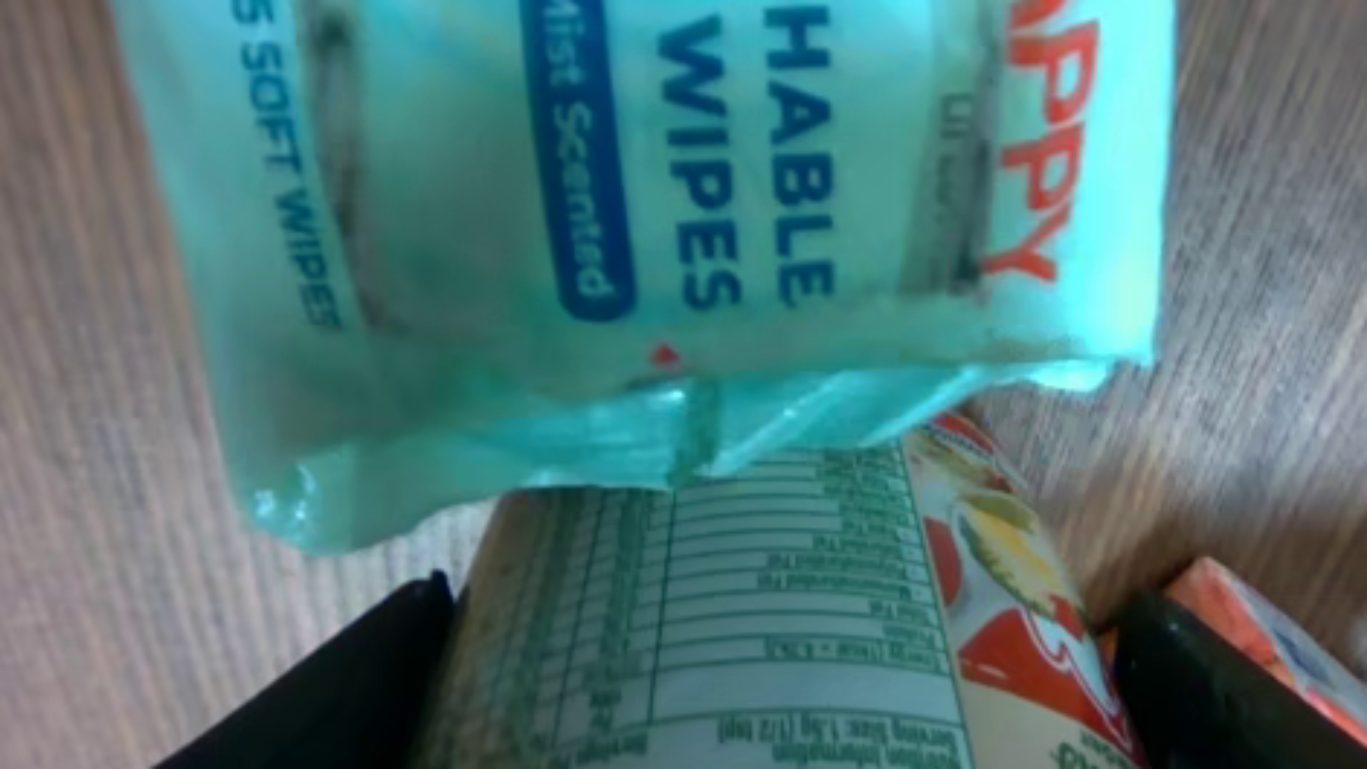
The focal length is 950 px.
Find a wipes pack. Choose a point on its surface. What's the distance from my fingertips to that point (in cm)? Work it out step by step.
Where the fingertips would meet: at (796, 632), depth ≈ 9.5 cm
Wipes pack: at (654, 59), depth ≈ 5.6 cm
Forward = object depth − fingertip depth = 5.6 − 9.5 = -3.9 cm
Right of the fingertips ≈ -0.8 cm
Down from the fingertips ≈ -4.8 cm
Straight-line distance = √(forward² + right² + down²) = √((-3.9)² + (-0.8)² + (-4.8)²) = 6.2 cm
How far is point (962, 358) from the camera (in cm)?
6.7
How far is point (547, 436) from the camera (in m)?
0.07
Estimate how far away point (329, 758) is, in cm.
6.5
